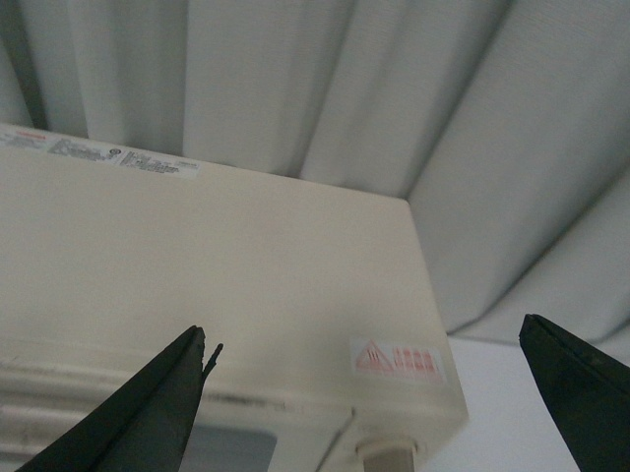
Q: The red warning sticker at (399, 358) — depth, in centimeters?
A: 22.1
Q: Could you estimate how far point (304, 316) is from the camera, in centimeters?
A: 22.9
Q: Find which of point (588, 256) and point (426, 46) lies farther from the camera.
A: point (588, 256)
Q: What's the range from the camera to point (26, 396), in centimeters?
A: 17.7
Q: Checking: how far is point (32, 311) from my camera right now, in centimeters?
A: 19.2
Q: What's the camera's distance to point (204, 308), in centimeters?
A: 21.7
